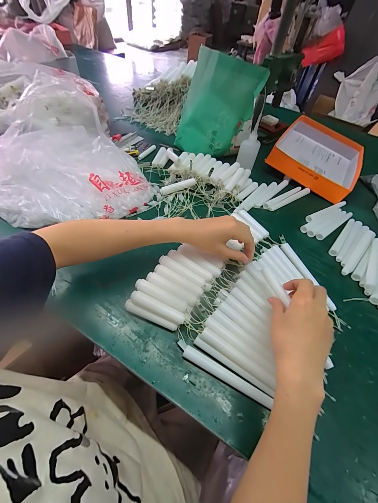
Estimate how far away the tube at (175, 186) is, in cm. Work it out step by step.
Edge pixels: (159, 192), (196, 181)
Actual span ≈ 9.5 cm
Apparent span = √((196 − 159)² + (192 − 181)²) = 39 px
Focal length ≈ 220 px
Distance from the camera = focal length × actual span ÷ apparent span = 220 × 9.5 ÷ 39 = 53.6 cm
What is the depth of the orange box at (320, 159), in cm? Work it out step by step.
Edge pixels: (281, 136), (357, 180)
Actual span ≈ 27.2 cm
Apparent span = √((357 − 281)² + (180 − 136)²) = 88 px
Distance from the camera = focal length × actual span ÷ apparent span = 220 × 27.2 ÷ 88 = 68.0 cm
